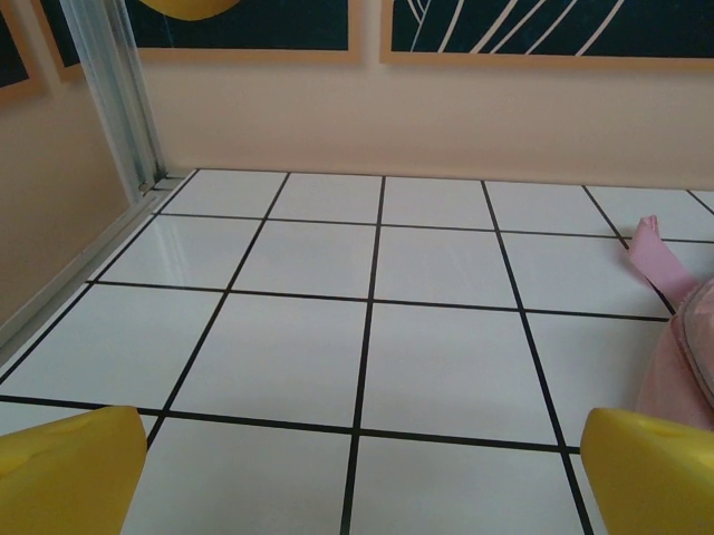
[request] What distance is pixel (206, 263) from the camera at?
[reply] Around 0.33 metres.
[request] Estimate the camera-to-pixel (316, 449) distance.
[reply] Around 0.21 metres.
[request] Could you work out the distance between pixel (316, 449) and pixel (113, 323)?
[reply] Around 0.16 metres.
